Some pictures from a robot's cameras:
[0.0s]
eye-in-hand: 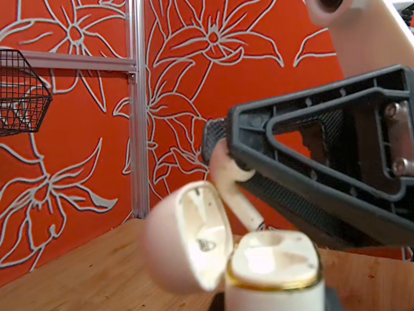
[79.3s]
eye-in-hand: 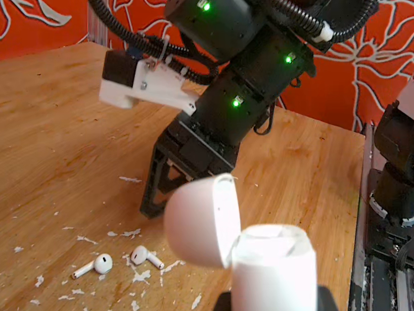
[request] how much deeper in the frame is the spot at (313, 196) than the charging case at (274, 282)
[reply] About 41.3 cm
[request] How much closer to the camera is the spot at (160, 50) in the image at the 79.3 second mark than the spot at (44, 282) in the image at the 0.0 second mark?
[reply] 41.2 cm
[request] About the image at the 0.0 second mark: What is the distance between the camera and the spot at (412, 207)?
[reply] About 11.6 cm
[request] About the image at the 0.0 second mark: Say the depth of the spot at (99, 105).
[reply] About 91.3 cm
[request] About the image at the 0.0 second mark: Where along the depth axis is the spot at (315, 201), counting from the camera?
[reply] About 11.8 cm
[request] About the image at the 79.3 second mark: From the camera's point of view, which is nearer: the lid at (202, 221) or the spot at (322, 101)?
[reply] The lid at (202, 221)
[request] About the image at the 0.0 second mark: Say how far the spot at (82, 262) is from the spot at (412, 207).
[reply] About 76.1 cm
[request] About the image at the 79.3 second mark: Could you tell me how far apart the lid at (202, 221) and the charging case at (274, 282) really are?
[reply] About 2.2 cm
